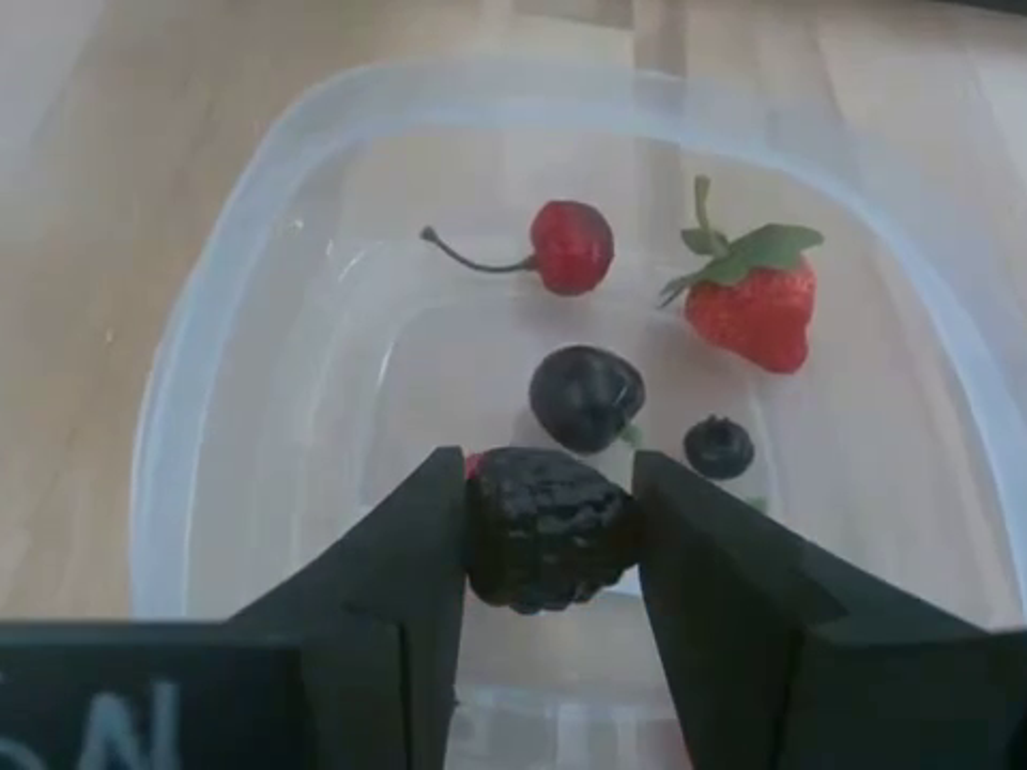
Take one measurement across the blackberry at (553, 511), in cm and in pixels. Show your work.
True size ≈ 2.6 cm
Opposite edges: (553, 450), (553, 610)
Size in the image = 610 - 450 = 160 px
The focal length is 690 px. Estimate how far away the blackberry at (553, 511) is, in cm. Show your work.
Distance = focal length * true size / size in the image = 690 * 2.6 / 160 = 11.2 cm
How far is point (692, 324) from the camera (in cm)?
18.9
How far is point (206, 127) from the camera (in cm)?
20.9
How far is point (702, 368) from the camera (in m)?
0.185
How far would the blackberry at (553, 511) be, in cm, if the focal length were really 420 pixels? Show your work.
Distance = focal length * true size / size in the image = 420 * 2.6 / 160 = 6.8 cm
